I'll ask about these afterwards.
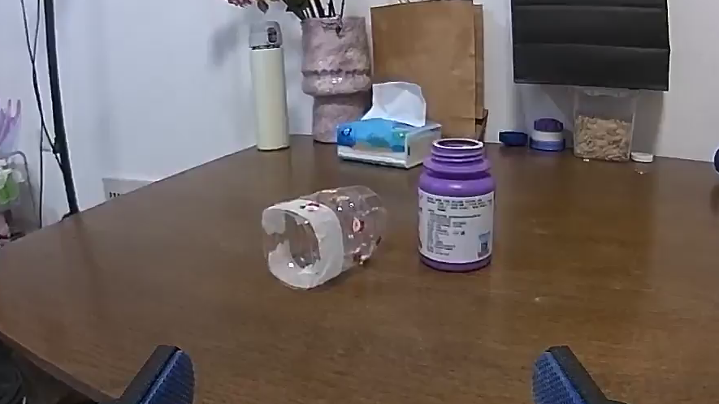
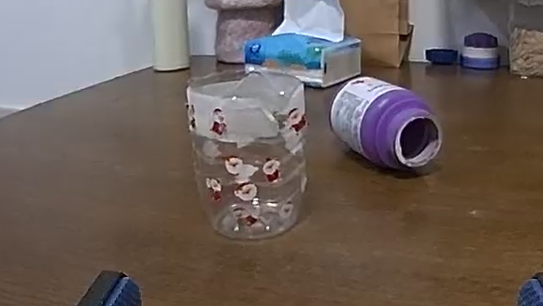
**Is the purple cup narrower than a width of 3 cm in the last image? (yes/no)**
No

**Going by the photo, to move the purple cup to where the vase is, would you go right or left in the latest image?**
Left

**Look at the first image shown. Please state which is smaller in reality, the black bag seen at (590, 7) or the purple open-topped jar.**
The purple open-topped jar

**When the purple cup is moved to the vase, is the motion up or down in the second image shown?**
Up

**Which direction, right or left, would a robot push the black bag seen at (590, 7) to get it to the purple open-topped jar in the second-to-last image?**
Left

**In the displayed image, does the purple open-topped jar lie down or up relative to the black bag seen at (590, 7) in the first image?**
Down

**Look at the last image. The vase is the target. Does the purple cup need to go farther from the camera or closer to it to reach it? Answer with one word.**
Farther

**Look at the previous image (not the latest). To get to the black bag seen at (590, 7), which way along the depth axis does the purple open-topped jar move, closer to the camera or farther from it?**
Farther

